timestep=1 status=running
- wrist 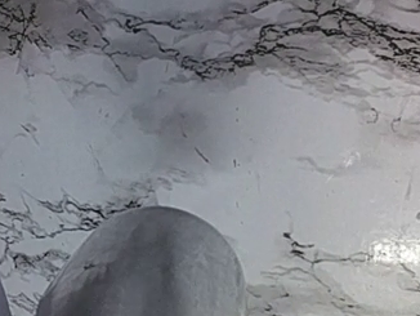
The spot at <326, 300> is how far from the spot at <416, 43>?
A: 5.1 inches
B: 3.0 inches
A
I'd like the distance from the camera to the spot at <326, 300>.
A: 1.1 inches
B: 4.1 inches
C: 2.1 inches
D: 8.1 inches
D
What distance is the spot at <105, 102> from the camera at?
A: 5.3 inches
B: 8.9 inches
B
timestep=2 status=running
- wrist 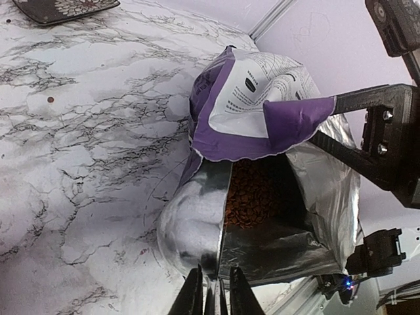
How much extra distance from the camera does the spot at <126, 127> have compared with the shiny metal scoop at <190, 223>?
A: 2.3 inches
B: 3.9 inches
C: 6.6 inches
C
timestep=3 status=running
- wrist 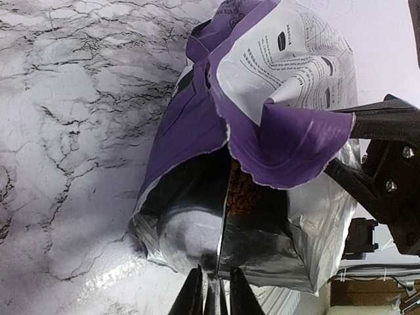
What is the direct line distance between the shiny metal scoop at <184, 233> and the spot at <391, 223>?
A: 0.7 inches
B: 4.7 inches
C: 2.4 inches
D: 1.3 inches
B
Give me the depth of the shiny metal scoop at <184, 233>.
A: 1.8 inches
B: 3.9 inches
B
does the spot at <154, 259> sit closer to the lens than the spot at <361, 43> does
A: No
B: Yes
B
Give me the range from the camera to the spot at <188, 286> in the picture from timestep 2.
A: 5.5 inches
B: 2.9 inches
B
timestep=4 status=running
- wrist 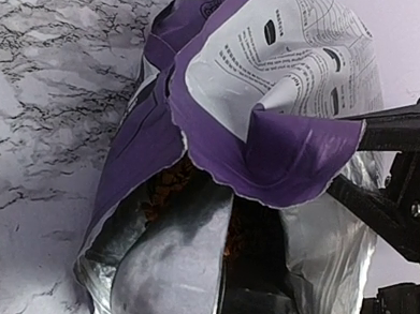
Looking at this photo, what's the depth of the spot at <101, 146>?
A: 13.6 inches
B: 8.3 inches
B
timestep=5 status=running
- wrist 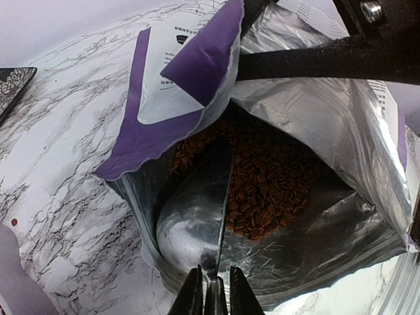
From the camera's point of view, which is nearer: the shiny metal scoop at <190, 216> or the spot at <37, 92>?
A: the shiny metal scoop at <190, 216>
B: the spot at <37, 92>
A
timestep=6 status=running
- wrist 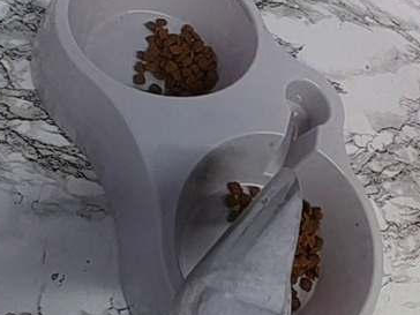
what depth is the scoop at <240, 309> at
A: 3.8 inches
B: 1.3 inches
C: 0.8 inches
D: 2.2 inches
A
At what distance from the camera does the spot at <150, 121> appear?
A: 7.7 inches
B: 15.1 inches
A
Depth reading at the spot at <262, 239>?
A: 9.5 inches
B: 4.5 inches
B
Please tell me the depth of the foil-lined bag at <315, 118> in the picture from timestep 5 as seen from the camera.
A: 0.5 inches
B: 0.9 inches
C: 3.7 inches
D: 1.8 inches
C
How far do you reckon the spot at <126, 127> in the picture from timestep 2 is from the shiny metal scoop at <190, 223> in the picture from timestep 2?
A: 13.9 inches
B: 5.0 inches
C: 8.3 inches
C
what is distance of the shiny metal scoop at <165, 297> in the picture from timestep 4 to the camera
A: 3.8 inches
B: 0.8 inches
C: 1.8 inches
A
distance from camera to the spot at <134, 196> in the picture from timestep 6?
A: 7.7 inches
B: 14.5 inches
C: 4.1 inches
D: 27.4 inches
A
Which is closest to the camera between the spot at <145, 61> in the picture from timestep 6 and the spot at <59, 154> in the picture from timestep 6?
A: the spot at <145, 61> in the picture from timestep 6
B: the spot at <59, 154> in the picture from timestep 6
B
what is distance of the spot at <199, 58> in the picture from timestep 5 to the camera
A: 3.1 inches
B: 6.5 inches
A
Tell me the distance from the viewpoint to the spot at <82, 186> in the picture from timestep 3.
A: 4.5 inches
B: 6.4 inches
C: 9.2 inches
A
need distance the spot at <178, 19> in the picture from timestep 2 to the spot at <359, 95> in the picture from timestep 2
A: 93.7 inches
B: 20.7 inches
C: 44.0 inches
B
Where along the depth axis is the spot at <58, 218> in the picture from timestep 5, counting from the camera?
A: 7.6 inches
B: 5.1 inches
A
